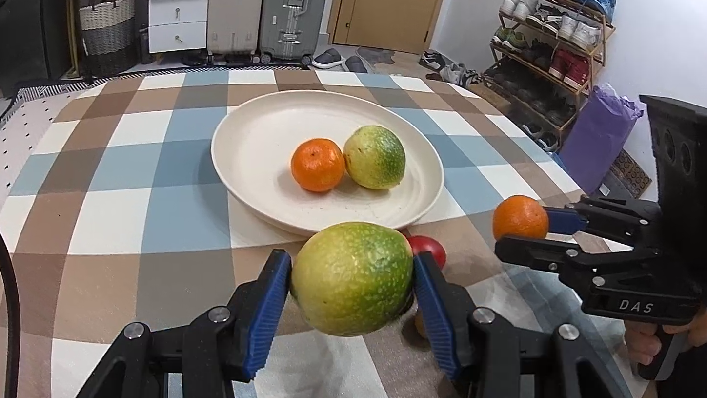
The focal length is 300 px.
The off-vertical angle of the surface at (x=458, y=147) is 90 deg.
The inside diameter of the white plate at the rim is 19 cm.
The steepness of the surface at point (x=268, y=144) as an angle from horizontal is 5 deg.
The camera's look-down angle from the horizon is 42 deg.
